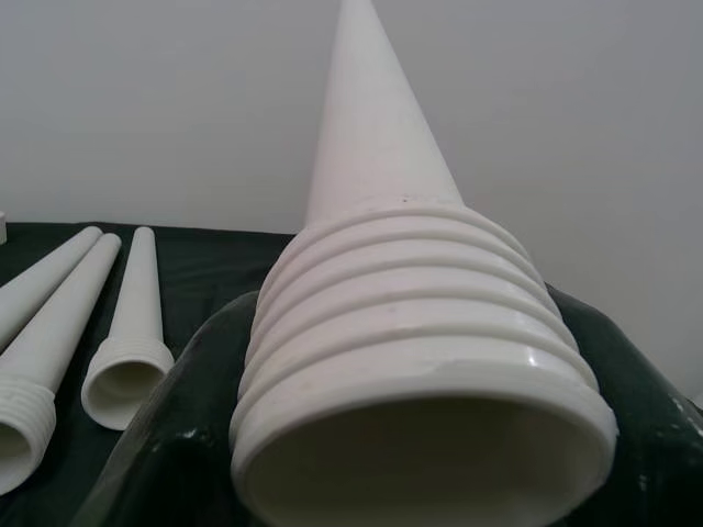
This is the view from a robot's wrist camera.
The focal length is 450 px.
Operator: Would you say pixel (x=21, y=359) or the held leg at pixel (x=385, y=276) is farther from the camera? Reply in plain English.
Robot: I'd go with pixel (x=21, y=359).
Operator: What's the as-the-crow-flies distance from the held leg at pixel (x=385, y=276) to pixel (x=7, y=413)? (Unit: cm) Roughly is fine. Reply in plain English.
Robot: I'd say 25 cm.
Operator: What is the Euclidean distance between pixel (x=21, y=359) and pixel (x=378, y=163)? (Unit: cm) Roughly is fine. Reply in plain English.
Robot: Roughly 30 cm in a straight line.
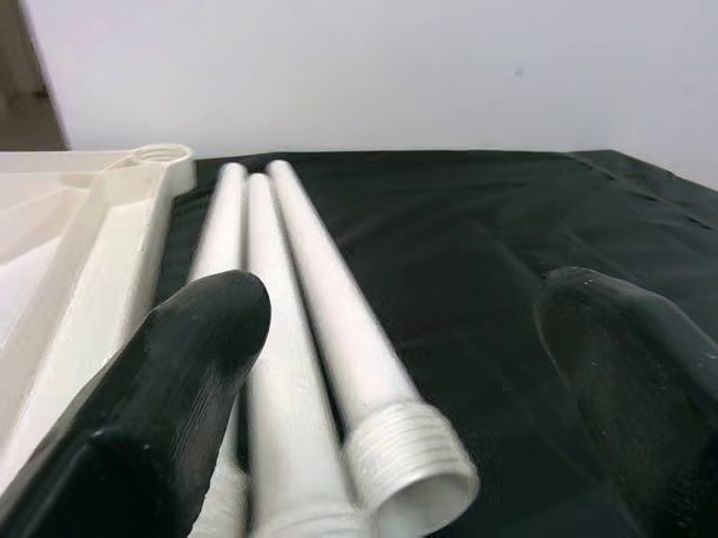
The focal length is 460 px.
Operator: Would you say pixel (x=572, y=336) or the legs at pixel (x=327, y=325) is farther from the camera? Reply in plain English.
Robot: I'd go with the legs at pixel (x=327, y=325).
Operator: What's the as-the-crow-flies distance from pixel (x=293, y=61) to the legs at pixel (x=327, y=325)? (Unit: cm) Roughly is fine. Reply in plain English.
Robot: I'd say 36 cm.
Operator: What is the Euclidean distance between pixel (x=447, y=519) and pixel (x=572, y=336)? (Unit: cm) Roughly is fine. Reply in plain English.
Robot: Roughly 12 cm in a straight line.
